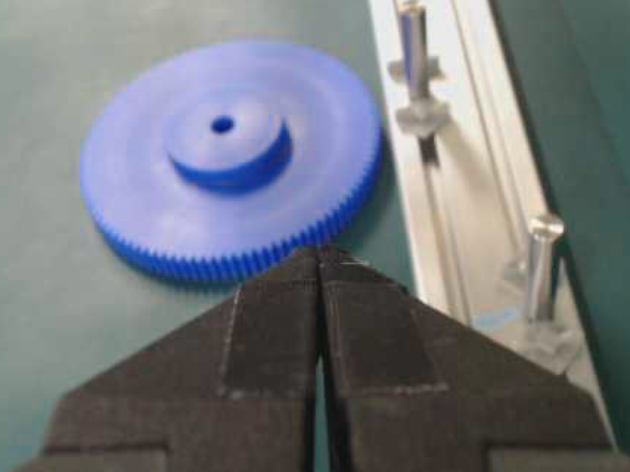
1. Identify whichever of the point at [397, 244] and the point at [154, 400] lies farther from the camera.
The point at [397, 244] is the farther one.
2. Identify whichever of the point at [61, 382] and the point at [627, 466] lies farther from the camera.
The point at [61, 382] is the farther one.
3. Identify whichever of the point at [14, 75] and the gear at pixel [232, 158] lies farther from the camera.
The point at [14, 75] is the farther one.
